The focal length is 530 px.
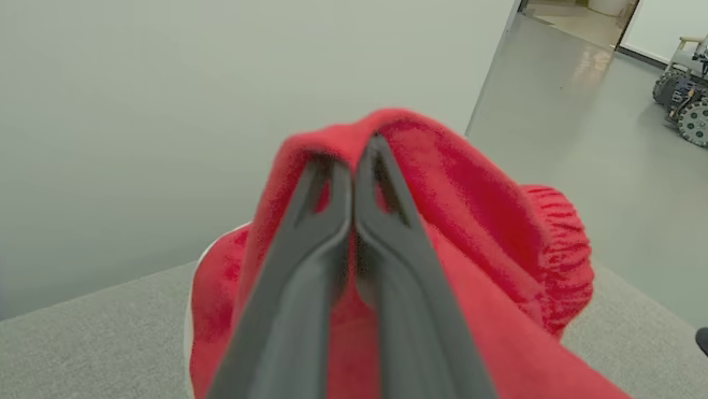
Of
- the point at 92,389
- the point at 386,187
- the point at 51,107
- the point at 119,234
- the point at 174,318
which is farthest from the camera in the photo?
the point at 119,234

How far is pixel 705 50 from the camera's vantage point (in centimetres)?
285.3

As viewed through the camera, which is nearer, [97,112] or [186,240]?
[97,112]

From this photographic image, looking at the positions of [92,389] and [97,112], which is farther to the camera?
[97,112]

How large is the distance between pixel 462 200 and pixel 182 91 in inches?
24.25

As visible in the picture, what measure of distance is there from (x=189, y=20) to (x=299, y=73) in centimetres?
20.6

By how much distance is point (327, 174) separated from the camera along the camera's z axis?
3.89 inches

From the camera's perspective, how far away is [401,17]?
34.06 inches

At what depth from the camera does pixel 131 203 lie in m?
0.71

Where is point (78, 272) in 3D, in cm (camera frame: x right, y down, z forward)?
(-37.8, 10.1, 72.2)

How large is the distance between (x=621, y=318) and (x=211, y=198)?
56.2cm

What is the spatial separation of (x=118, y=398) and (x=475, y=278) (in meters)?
0.32

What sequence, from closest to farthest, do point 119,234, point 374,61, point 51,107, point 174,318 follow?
point 174,318 → point 51,107 → point 119,234 → point 374,61

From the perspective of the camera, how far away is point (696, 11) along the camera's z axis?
3267 mm

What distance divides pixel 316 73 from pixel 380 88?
16.1 centimetres

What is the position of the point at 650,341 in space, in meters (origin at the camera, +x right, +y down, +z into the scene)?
(0.299, 0.142, 0.560)

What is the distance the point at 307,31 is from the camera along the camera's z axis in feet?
2.46

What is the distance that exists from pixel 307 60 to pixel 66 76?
0.34 meters

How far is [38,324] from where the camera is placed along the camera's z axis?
1.308ft

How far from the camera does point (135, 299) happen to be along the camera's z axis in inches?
17.28

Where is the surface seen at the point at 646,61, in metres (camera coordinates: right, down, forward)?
(2.009, -0.941, 3.556)

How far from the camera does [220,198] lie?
82.0 cm

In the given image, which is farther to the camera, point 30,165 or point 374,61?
point 374,61
